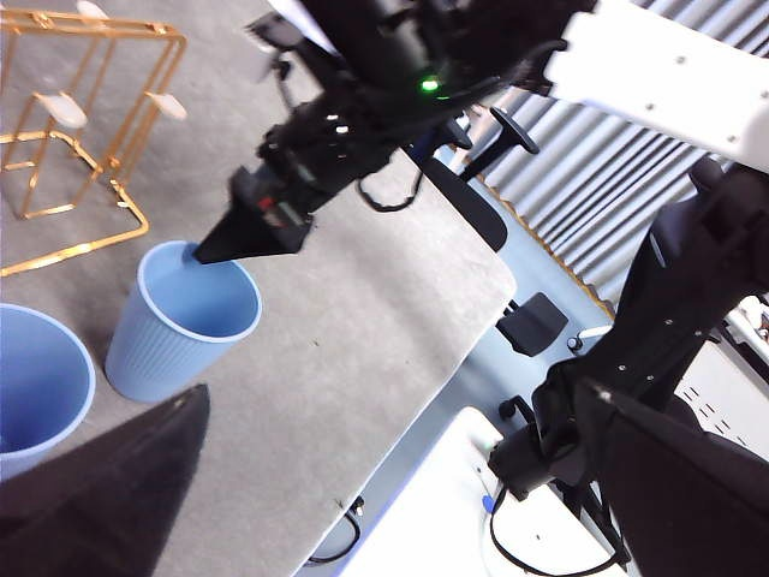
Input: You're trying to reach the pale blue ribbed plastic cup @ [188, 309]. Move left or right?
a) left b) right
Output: a
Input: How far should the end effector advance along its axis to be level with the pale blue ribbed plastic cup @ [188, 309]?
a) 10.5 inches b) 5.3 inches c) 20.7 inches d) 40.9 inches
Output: a
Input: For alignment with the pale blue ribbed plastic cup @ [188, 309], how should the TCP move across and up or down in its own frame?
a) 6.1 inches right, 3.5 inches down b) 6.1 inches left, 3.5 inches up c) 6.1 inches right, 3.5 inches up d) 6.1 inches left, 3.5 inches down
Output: d
